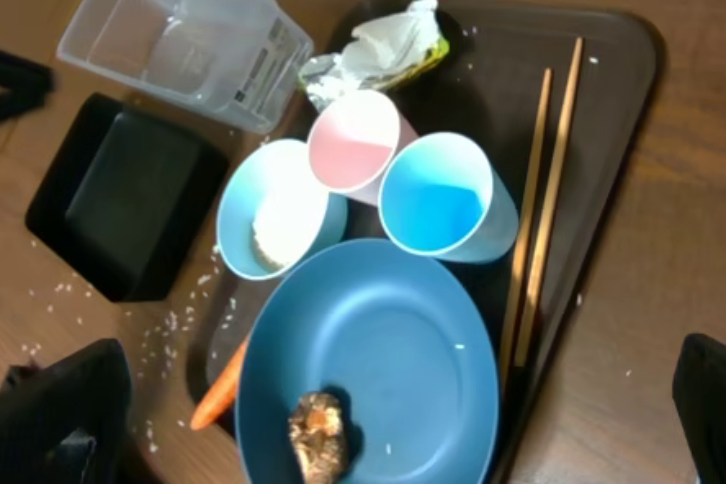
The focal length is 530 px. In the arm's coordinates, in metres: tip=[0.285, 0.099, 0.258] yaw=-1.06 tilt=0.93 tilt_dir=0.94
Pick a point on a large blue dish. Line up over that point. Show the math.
Large blue dish: at (368, 334)
Spot straight below the gripper: (628, 400)
Offset right in the picture ≈ -0.177 m
Offset up in the picture ≈ 0.046 m
Picture right, in the arm's axes = (cos(yaw), sin(yaw)) = (cos(-1.06), sin(-1.06)) = (0.489, -0.872)
Picture up, in the arm's axes = (-sin(yaw), cos(yaw)) = (0.872, 0.489)
Move = offset right × picture right + offset up × picture up = -0.177 × (0.489, -0.872) + 0.046 × (0.872, 0.489) = (-0.046, 0.177) m
Goal = tip + move = (0.285, 0.099) + (-0.046, 0.177) = (0.239, 0.276) m
Distance to move = √((-0.046)² + 0.177²) = 0.183 m
Lined up to begin with (within 0.02 m)? 0.183 ≥ 0.02, so no
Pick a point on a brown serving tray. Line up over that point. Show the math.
Brown serving tray: at (473, 97)
Spot straight below the gripper: (628, 400)
Offset right in the picture ≈ -0.085 m
Offset up in the picture ≈ 0.227 m
Picture right, in the arm's axes = (cos(yaw), sin(yaw)) = (cos(-1.06), sin(-1.06)) = (0.489, -0.872)
Picture up, in the arm's axes = (-sin(yaw), cos(yaw)) = (0.872, 0.489)
Move = offset right × picture right + offset up × picture up = -0.085 × (0.489, -0.872) + 0.227 × (0.872, 0.489) = (0.156, 0.185) m
Goal = tip + move = (0.285, 0.099) + (0.156, 0.185) = (0.441, 0.284) m
Distance to move = √(0.156² + 0.185²) = 0.242 m
Lined up to begin with (within 0.02 m)? 0.242 ≥ 0.02, so no
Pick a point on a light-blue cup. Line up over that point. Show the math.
Light-blue cup: at (445, 203)
Spot straight below the gripper: (628, 400)
Offset right in the picture ≈ -0.097 m
Offset up in the picture ≈ 0.128 m
Picture right, in the arm's axes = (cos(yaw), sin(yaw)) = (cos(-1.06), sin(-1.06)) = (0.489, -0.872)
Picture up, in the arm's axes = (-sin(yaw), cos(yaw)) = (0.872, 0.489)
Move = offset right × picture right + offset up × picture up = -0.097 × (0.489, -0.872) + 0.128 × (0.872, 0.489) = (0.064, 0.147) m
Goal = tip + move = (0.285, 0.099) + (0.064, 0.147) = (0.349, 0.246) m
Distance to move = √(0.064² + 0.147²) = 0.160 m
Lined up to begin with (within 0.02 m)? 0.160 ≥ 0.02, so no
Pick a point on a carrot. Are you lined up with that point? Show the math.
Carrot: at (219, 396)
Spot straight below the gripper: (628, 400)
Offset right in the picture ≈ -0.301 m
Offset up in the picture ≈ 0.001 m
Picture right, in the arm's axes = (cos(yaw), sin(yaw)) = (cos(-1.06), sin(-1.06)) = (0.489, -0.872)
Picture up, in the arm's axes = (-sin(yaw), cos(yaw)) = (0.872, 0.489)
Move = offset right × picture right + offset up × picture up = -0.301 × (0.489, -0.872) + 0.001 × (0.872, 0.489) = (-0.146, 0.263) m
Goal = tip + move = (0.285, 0.099) + (-0.146, 0.263) = (0.139, 0.362) m
Distance to move = √((-0.146)² + 0.263²) = 0.301 m
Lined up (within 0.02 m)? 0.301 ≥ 0.02, so no
